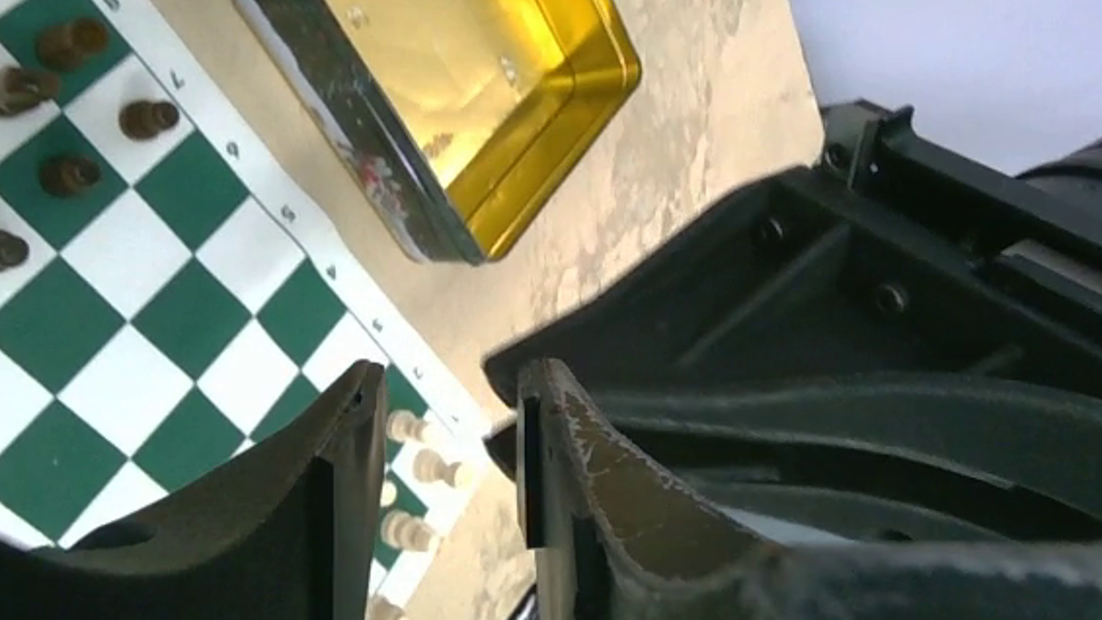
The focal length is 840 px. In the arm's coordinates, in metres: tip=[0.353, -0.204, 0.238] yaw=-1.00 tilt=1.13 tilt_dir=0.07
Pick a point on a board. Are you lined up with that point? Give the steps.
Board: pixel (118, 344)
Spot straight below the gripper: (46, 340)
Error right in the image ≈ 0.026 m
Error up in the image ≈ -0.001 m
Image right, in the arm's axes = (cos(yaw), sin(yaw)) = (cos(-1.00), sin(-1.00)) = (0.540, -0.841)
Image up, in the arm's axes = (-sin(yaw), cos(yaw)) = (0.841, 0.540)
Move = error right · image right + error up · image up = 0.026 · (0.540, -0.841) + (-0.001) · (0.841, 0.540) = (0.013, -0.022) m
Target = tip + move = (0.353, -0.204) + (0.013, -0.022) = (0.366, -0.226) m
Length of the move = √(0.013² + (-0.022)²) = 0.026 m
Lined up (within 0.02 m)? 0.026 ≥ 0.02, so no
